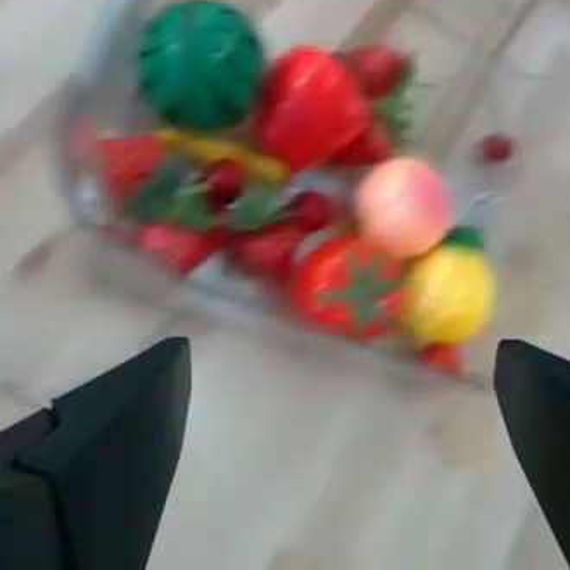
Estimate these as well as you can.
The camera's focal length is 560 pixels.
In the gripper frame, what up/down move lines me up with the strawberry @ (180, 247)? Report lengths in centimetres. down by 2.2 centimetres
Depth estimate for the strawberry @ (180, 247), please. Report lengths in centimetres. 24.8 centimetres
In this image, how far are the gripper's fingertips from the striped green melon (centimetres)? 18.0 centimetres
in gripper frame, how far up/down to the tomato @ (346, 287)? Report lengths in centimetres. down by 4.2 centimetres
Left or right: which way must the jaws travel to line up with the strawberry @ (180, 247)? left
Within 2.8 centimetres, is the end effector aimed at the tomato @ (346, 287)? no
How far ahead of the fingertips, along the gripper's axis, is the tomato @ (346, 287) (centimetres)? 14.1 centimetres
